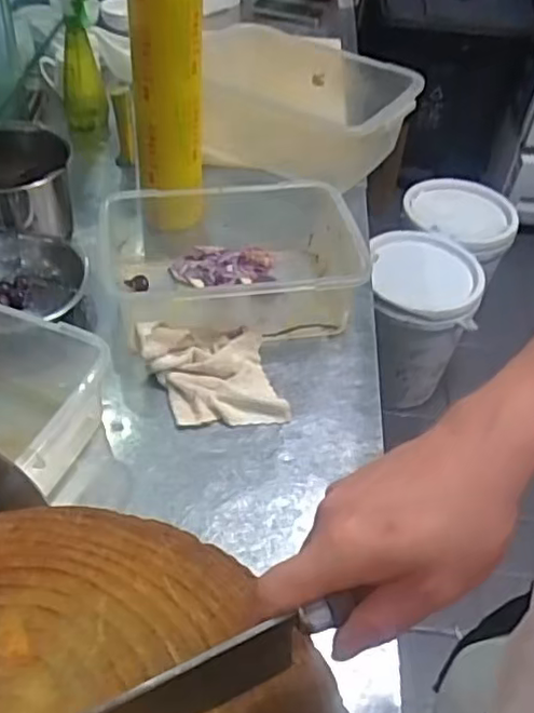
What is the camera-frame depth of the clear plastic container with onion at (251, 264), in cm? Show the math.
Edges: (103, 268), (369, 252)
True size across the view ≈ 33.8 cm
Size in pixels = √((369 − 103)² + (268 − 252)²) = 266 px
Focal length ≈ 670 px
Depth = focal length × true size ÷ size in pixels = 670 × 33.8 ÷ 266 = 85.1 cm
